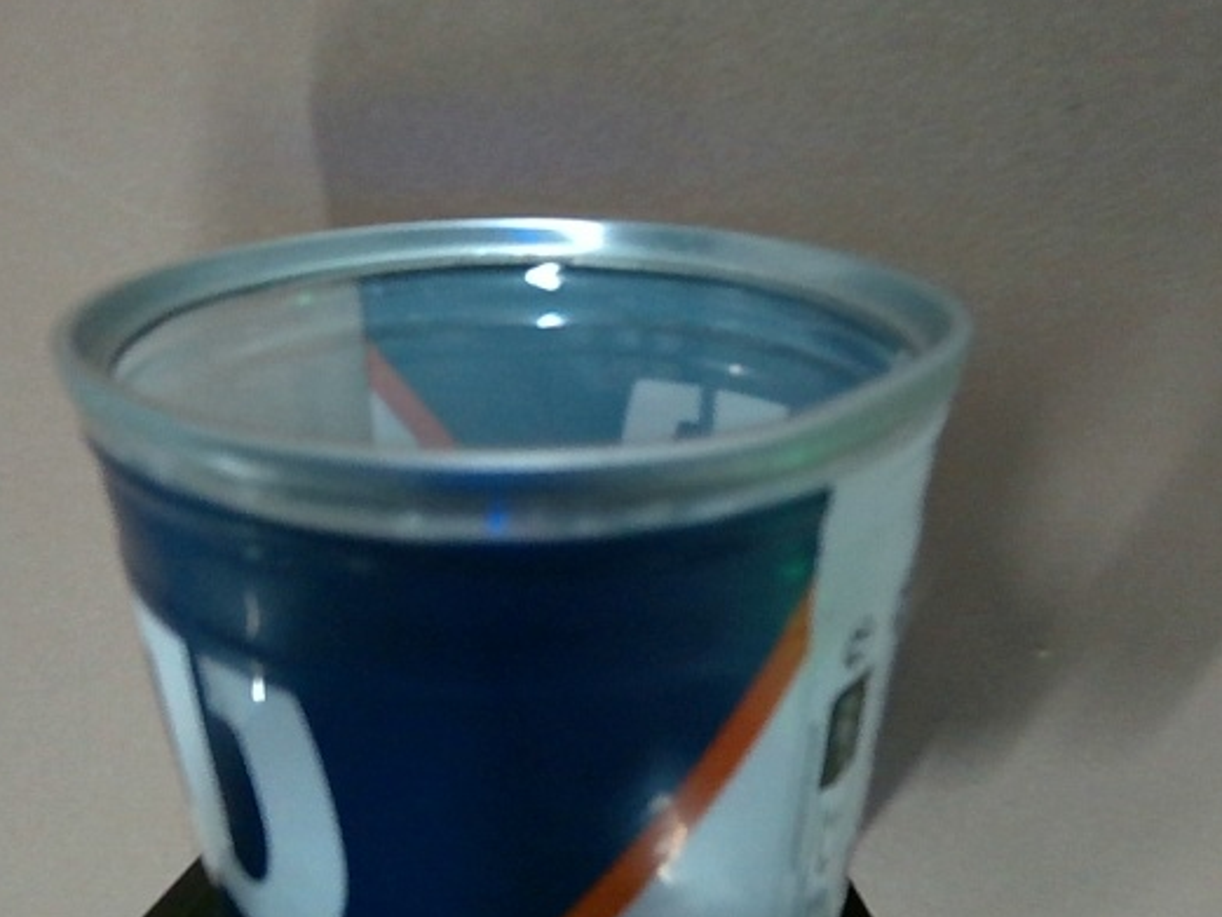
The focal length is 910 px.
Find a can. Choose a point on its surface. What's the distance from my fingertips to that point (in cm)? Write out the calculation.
Where the fingertips would meet: pixel (524, 904), depth ≈ 16.4 cm
Can: pixel (519, 517), depth ≈ 8.2 cm
Forward = object depth - fingertip depth = 8.2 - 16.4 = -8.2 cm
Right of the fingertips ≈ 0.5 cm
Down from the fingertips ≈ -6.6 cm
Distance = √(forward² + right² + down²) = √((-8.2)² + 0.5² + (-6.6)²) = 10.5 cm
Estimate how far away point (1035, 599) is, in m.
0.127
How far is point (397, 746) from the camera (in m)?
0.088
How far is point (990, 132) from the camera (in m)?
0.100
